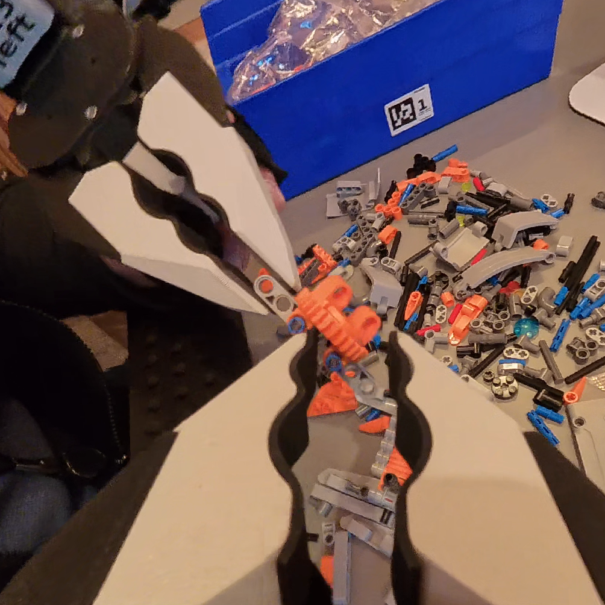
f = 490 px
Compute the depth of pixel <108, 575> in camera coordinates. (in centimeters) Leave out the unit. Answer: 6.4
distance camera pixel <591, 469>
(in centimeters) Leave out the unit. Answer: 23.0
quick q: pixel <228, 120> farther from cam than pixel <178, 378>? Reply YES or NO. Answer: NO
